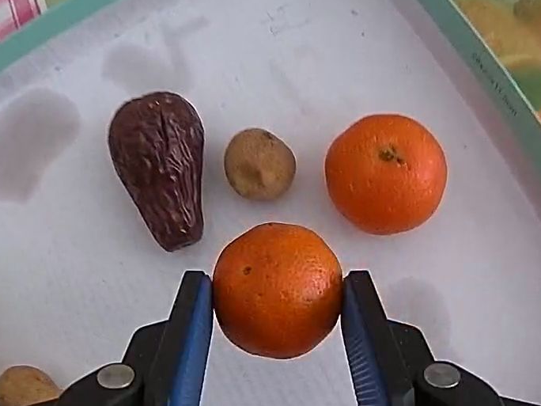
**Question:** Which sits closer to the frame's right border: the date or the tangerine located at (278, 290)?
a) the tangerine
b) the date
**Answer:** a

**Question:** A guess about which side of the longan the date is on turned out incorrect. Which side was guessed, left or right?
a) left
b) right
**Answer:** b

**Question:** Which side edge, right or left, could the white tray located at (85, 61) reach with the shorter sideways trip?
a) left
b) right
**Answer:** a

